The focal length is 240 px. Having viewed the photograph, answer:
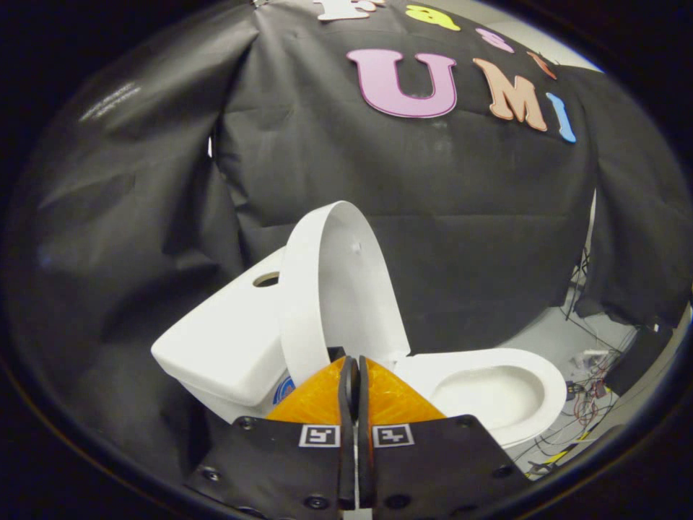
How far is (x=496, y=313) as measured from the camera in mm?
753

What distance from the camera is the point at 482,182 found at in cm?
56.5

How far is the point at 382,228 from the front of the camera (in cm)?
61.1

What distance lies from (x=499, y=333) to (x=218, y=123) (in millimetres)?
1282

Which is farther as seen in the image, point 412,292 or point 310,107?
point 412,292

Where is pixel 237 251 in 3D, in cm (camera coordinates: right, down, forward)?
(-23.4, -2.2, 46.8)

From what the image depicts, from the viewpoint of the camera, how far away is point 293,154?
0.521 metres

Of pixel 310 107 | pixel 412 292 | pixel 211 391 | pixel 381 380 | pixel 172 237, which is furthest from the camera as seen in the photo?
pixel 412 292

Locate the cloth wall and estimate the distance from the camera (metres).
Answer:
(469, 216), 0.602 metres

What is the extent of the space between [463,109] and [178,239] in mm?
757

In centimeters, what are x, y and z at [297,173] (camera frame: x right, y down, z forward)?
(-12.4, -24.4, 54.0)

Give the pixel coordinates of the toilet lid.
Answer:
(346, 288)

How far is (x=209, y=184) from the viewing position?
433 millimetres

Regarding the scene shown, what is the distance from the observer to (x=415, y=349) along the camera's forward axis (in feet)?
2.581

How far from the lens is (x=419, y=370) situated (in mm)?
438

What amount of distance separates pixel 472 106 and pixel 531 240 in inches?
21.57

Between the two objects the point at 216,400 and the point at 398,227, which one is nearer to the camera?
the point at 216,400

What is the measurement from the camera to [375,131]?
1.675 ft

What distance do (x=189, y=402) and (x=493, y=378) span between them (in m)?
0.627
